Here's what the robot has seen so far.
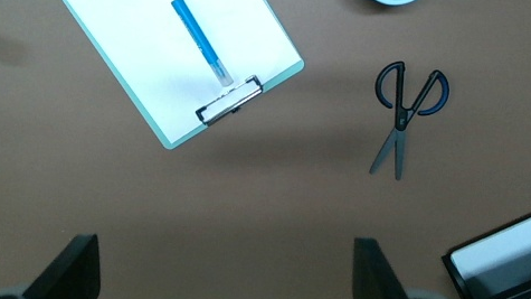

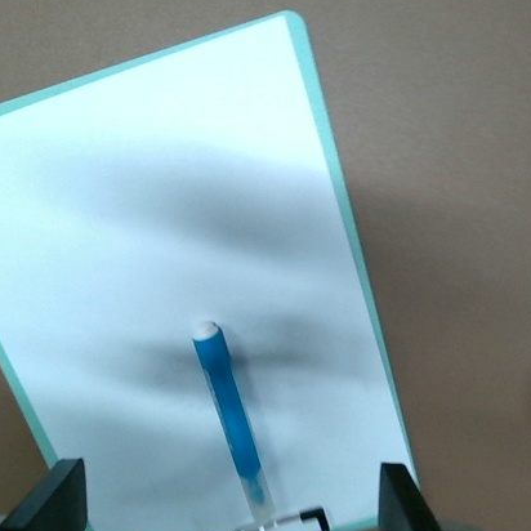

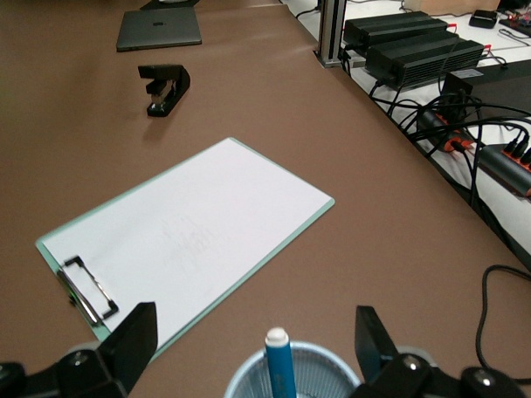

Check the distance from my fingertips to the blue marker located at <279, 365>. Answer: It's 6.5 centimetres.
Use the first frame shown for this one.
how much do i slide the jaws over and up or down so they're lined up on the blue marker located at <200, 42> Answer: Go 5.9 centimetres left and 7.7 centimetres up.
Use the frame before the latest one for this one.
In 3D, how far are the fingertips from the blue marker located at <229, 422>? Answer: The fingertips are 13.1 centimetres from the blue marker located at <229, 422>.
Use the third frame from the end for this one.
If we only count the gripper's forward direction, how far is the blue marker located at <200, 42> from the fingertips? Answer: Close to 40.0 centimetres.
